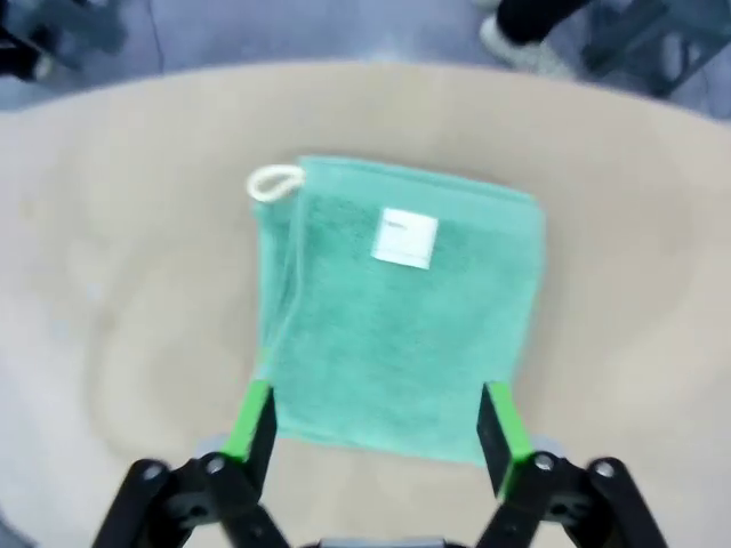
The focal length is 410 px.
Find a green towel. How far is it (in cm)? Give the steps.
Position in the image: (382, 351)
Endpoints: (260, 289), (527, 330)
Size in the image = sqrt((527 - 260)^2 + (330 - 289)^2) = 270 px
Actual size ≈ 17.5 cm
Distance = focal length * actual size / size in the image = 410 * 17.5 / 270 = 26.6 cm
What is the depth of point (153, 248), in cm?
28.6
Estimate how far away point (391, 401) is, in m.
0.257
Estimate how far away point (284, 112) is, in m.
0.259
